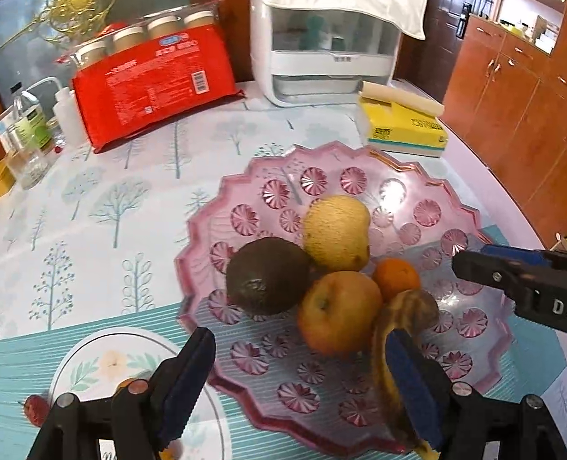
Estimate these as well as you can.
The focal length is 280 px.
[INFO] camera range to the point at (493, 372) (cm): 13
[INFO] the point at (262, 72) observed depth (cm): 43
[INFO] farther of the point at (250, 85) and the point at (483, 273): point at (250, 85)
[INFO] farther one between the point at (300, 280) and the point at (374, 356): point at (300, 280)
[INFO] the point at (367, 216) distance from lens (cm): 22
